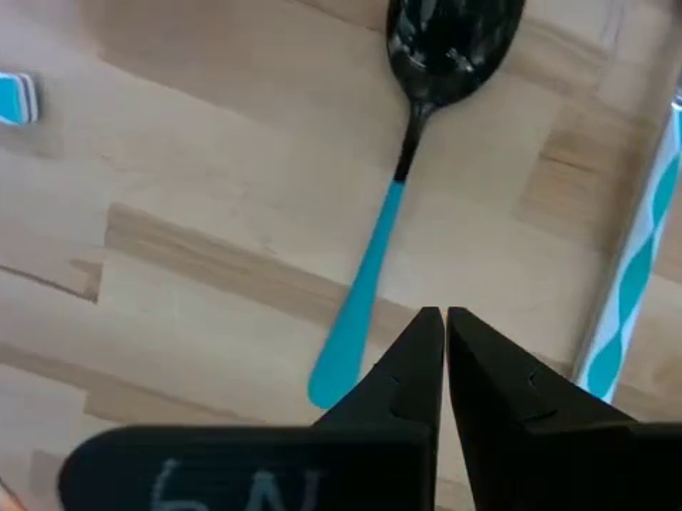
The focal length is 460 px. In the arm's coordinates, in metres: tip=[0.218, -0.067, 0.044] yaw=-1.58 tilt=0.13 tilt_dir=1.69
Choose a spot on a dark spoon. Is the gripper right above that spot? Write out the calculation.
Dark spoon: at (449, 36)
Going straight down, the gripper lands at: (458, 252)
Gap right in the picture ≈ -0.005 m
Gap up in the picture ≈ 0.066 m
Picture right, in the arm's axes = (cos(yaw), sin(yaw)) = (cos(-1.58), sin(-1.58)) = (-0.009, -1.000)
Picture up, in the arm's axes = (-sin(yaw), cos(yaw)) = (1.000, -0.009)
Move = gap right × picture right + gap up × picture up = -0.005 × (-0.009, -1.000) + 0.066 × (1.000, -0.009) = (0.066, 0.004) m
New position = tip + move = (0.218, -0.067) + (0.066, 0.004) = (0.284, -0.063) m
Length of the move = √(0.066² + 0.004²) = 0.066 m
Lined up (within 0.02 m)? 0.066 ≥ 0.02, so no
